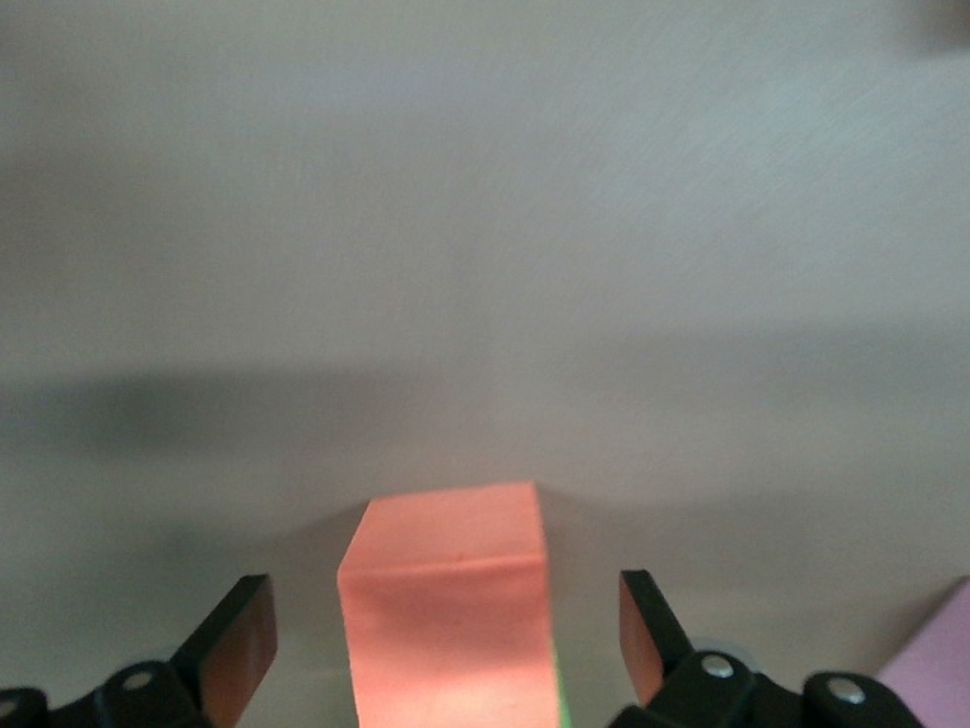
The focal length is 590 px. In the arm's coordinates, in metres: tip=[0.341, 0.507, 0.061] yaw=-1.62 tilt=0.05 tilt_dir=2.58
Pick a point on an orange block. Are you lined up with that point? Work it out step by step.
Orange block: at (447, 607)
Going straight down, the gripper lands at: (450, 580)
Offset right in the image: about -0.001 m
Offset up in the image: about -0.007 m
Image right, in the arm's axes = (cos(yaw), sin(yaw)) = (cos(-1.62), sin(-1.62)) = (-0.049, -0.999)
Image up, in the arm's axes = (-sin(yaw), cos(yaw)) = (0.999, -0.049)
Move = offset right * image right + offset up * image up = -0.001 * (-0.049, -0.999) + (-0.007) * (0.999, -0.049) = (-0.007, 0.001) m
New position = tip + move = (0.341, 0.507) + (-0.007, 0.001) = (0.334, 0.508) m
Length of the move = sqrt((-0.007)^2 + 0.001^2) = 0.007 m
Lined up (within 0.02 m)? 0.007 < 0.02, so yes
